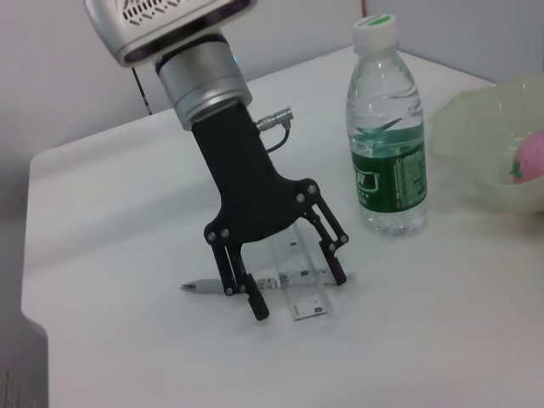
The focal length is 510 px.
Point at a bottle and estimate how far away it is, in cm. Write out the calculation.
Pixel: (384, 110)
Edges: (348, 127), (423, 123)
Size in the image = sqrt((423 - 348)^2 + (127 - 123)^2) = 75 px
Actual size: about 5.7 cm
Depth = focal length * actual size / size in the image = 510 * 5.7 / 75 = 38.8 cm
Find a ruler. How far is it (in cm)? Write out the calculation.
Pixel: (297, 272)
Edges: (277, 276), (315, 267)
Size in the image = sqrt((315 - 277)^2 + (276 - 267)^2) = 39 px
Actual size: about 3.2 cm
Depth = focal length * actual size / size in the image = 510 * 3.2 / 39 = 41.8 cm
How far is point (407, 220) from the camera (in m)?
0.434
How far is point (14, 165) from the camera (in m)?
0.778
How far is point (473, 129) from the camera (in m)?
0.508
